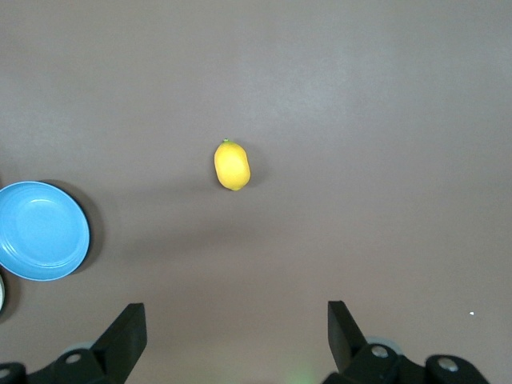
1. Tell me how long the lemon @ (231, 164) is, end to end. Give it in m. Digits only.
0.095
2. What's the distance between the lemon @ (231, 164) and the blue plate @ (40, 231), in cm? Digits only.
40.5
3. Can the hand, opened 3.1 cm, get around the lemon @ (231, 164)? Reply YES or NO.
NO
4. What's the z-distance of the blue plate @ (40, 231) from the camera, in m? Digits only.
0.599
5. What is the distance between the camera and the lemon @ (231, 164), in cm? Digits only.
53.4
